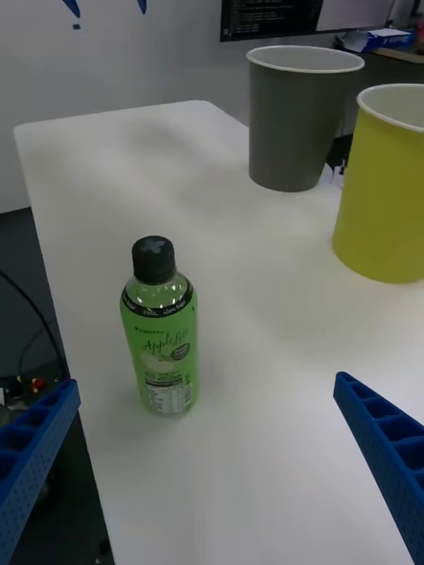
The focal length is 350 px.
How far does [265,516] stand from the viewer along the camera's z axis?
0.299 m

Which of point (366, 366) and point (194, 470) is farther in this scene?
point (366, 366)

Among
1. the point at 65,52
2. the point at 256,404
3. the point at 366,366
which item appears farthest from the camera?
the point at 65,52

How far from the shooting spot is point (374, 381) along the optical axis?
0.398m

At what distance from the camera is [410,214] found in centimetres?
43.7

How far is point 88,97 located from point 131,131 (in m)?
1.027

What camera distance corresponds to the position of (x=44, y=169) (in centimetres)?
76.7

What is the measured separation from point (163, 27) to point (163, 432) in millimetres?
1972

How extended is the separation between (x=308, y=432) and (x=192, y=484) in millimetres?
128

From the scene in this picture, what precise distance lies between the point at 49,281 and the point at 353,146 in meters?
0.476

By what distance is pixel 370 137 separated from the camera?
1.387 feet

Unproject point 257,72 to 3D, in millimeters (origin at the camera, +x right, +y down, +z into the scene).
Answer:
(85, -373, 599)

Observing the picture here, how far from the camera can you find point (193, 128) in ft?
3.162

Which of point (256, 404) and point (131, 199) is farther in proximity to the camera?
point (131, 199)

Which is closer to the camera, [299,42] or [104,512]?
[104,512]

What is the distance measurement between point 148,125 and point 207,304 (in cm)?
70.5

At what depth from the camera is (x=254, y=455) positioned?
0.337 metres

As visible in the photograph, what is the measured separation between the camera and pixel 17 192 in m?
1.848

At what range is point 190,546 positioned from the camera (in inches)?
11.11

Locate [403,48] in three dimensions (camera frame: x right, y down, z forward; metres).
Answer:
(1.074, -1.318, 1.894)

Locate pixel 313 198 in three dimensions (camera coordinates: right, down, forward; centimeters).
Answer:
(21.2, -17.9, 70.5)

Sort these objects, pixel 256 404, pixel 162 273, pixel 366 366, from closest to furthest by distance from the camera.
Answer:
pixel 162 273, pixel 256 404, pixel 366 366

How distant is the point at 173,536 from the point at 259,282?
1.098 feet
